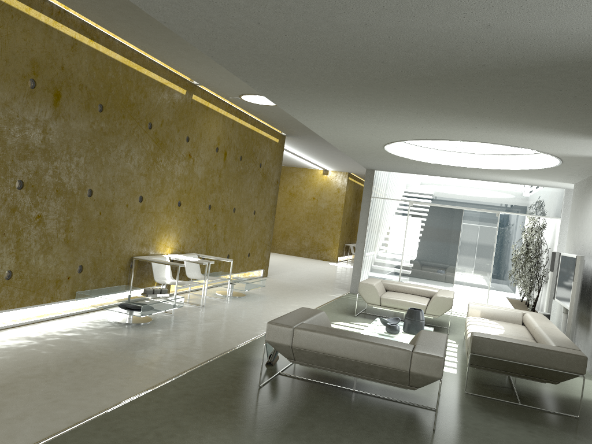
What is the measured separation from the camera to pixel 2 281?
197 inches

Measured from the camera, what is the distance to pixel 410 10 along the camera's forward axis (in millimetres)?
2814

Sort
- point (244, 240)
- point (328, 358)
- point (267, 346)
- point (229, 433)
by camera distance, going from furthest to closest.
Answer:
point (244, 240), point (267, 346), point (328, 358), point (229, 433)

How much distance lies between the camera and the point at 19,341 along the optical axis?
478 centimetres

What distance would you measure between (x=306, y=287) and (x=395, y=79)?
24.3 feet

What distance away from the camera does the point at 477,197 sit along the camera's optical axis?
408 inches

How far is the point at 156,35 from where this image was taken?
18.8 feet

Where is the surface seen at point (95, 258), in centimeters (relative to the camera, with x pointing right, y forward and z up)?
(-244, 623, -44)

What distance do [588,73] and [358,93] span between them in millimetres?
1933

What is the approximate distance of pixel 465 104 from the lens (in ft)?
15.3

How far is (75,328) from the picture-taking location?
550cm

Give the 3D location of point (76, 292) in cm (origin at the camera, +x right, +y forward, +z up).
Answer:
(-257, 600, -83)

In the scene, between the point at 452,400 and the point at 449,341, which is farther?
the point at 449,341

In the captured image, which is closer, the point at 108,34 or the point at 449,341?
the point at 108,34

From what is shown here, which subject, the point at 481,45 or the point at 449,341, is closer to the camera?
the point at 481,45

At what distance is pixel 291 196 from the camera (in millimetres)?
19148

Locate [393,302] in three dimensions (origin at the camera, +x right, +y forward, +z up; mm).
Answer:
(1547, 8093, -1264)

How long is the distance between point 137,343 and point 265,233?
642 centimetres

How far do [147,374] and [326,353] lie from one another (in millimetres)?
1539

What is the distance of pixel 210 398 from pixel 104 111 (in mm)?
3736

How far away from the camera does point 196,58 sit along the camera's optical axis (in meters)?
6.46

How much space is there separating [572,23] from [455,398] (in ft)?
11.2

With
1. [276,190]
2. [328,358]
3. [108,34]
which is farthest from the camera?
[276,190]
